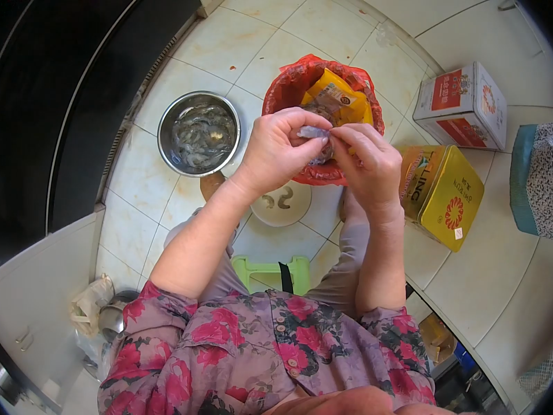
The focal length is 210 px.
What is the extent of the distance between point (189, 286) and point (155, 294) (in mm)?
51

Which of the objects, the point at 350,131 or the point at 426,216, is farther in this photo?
the point at 426,216

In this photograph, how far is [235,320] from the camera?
26.2 centimetres

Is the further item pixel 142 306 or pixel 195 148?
pixel 195 148

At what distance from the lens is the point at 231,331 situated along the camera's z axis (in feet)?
0.76

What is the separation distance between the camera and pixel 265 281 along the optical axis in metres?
0.83

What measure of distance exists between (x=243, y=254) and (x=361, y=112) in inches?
25.16

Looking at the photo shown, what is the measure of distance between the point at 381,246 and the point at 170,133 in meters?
0.70

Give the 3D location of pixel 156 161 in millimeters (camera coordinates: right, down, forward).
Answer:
(-446, -177, 692)

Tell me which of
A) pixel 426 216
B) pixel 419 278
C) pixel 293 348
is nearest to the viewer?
pixel 293 348

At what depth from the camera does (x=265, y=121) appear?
0.21m

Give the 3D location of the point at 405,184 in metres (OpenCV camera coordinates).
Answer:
(0.373, -0.070, 0.531)

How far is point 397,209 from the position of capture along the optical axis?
0.788 ft

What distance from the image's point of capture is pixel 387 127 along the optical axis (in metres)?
0.71

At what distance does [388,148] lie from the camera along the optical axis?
20.5 cm

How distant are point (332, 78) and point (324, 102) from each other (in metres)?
0.14

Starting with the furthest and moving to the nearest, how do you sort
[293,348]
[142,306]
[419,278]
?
1. [419,278]
2. [293,348]
3. [142,306]

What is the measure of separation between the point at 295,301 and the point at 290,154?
24.2 centimetres

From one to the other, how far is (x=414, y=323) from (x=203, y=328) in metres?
0.31

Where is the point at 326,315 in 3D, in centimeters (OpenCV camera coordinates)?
(7.7, 16.2, 28.6)

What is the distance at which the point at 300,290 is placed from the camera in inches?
26.71

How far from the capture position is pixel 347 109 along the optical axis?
47.2 centimetres
